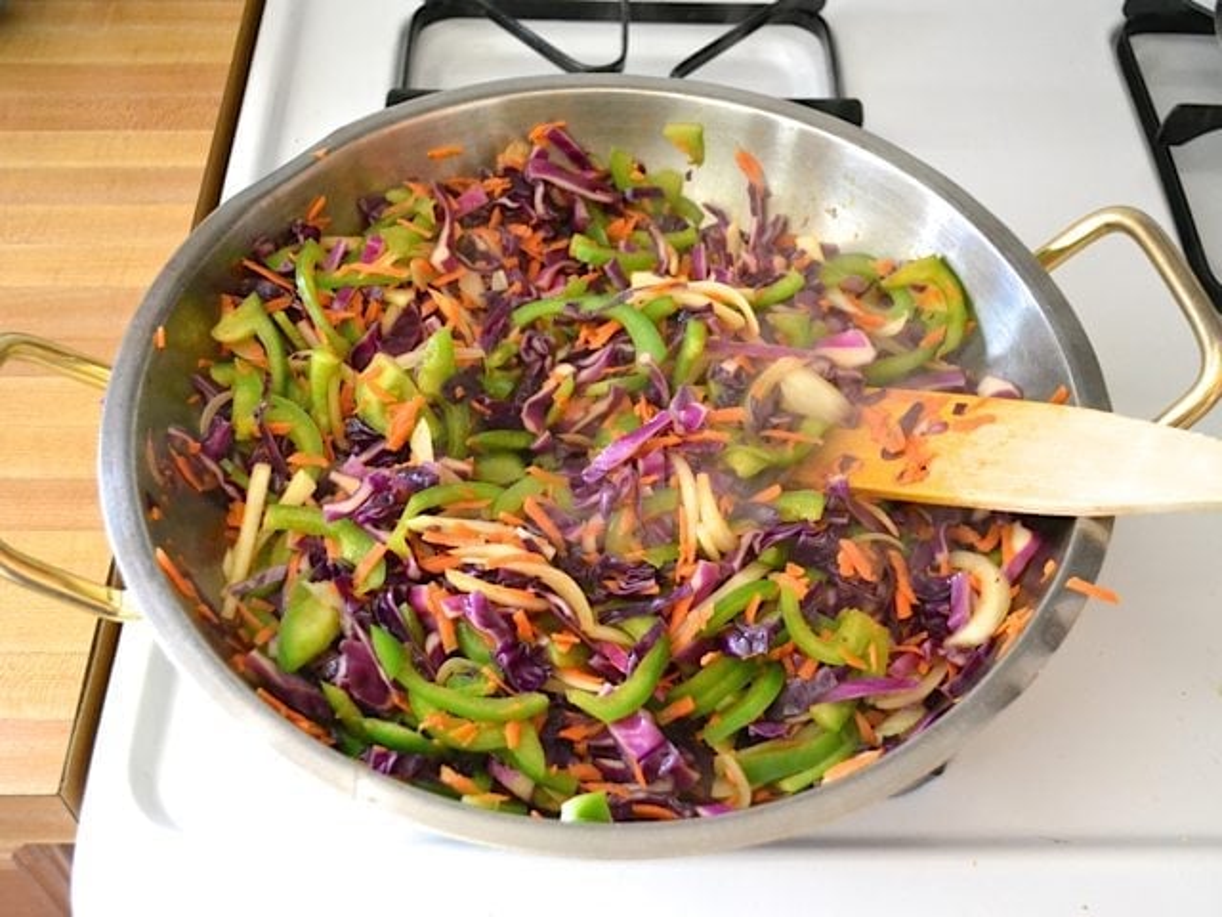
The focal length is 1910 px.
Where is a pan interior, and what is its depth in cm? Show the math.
Position in the image: (598, 115)
Endpoints: (109, 421), (1056, 298)
Size in pixels = sqrt((1056 - 109)^2 + (421 - 298)^2) = 955 px
Real size ≈ 31.7 cm
Depth = focal length * real size / size in pixels = 1910 * 31.7 / 955 = 63.4 cm
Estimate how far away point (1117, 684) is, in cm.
59.1
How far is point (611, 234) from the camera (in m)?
0.68
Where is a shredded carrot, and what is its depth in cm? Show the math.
Position in the image: (294, 717)
Endpoints: (254, 690), (333, 742)
Size in pixels = sqrt((333 - 254)^2 + (742 - 690)^2) = 95 px
Real size ≈ 2.7 cm
Depth = focal length * real size / size in pixels = 1910 * 2.7 / 95 = 54.3 cm
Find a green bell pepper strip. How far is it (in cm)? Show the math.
Position in the image: (449, 696)
Endpoints: (375, 654), (537, 715)
Size in pixels = sqrt((537 - 375)^2 + (715 - 654)^2) = 173 px
Real size ≈ 5.0 cm
Depth = focal length * real size / size in pixels = 1910 * 5.0 / 173 = 55.2 cm
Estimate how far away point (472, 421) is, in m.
0.63
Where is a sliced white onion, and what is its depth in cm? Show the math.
Position in the image: (247, 532)
Endpoints: (226, 618), (264, 463)
Size in pixels = sqrt((264 - 226)^2 + (618 - 463)^2) = 160 px
Real size ≈ 5.0 cm
Depth = focal length * real size / size in pixels = 1910 * 5.0 / 160 = 59.7 cm
